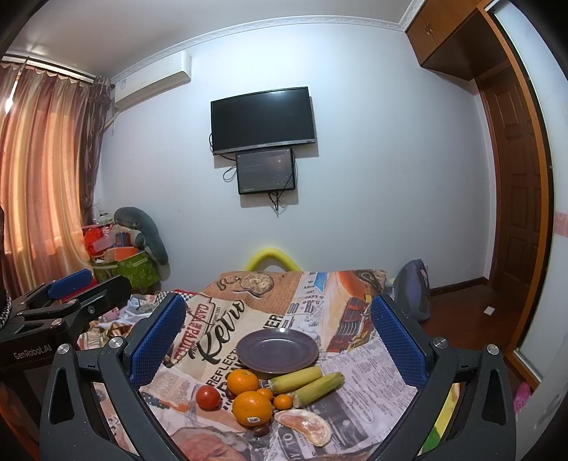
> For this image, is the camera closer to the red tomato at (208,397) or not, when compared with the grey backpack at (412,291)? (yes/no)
Yes
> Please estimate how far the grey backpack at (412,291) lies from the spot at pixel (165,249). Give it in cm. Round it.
About 197 cm, straight-line.
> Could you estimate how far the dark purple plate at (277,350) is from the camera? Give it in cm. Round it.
The dark purple plate at (277,350) sits about 49 cm away.
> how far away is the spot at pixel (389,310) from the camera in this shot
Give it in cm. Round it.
Around 10 cm.
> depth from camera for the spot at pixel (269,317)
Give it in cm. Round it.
Maybe 65 cm.
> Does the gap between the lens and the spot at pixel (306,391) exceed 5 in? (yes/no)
Yes
